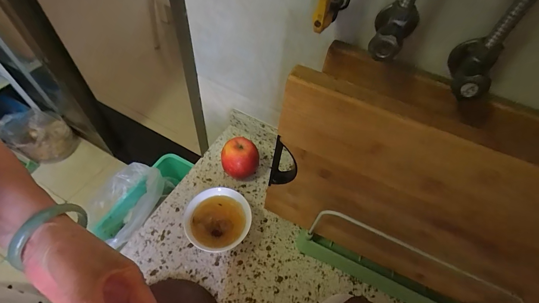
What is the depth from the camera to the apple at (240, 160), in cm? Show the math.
Edges: (240, 136), (240, 179)
Actual size parallel to the image plane ≈ 8.8 cm
Size in pixels = 179 − 136 = 43 px
Focal length ≈ 270 px
Distance from the camera = focal length × actual size ÷ size in pixels = 270 × 8.8 ÷ 43 = 55.3 cm
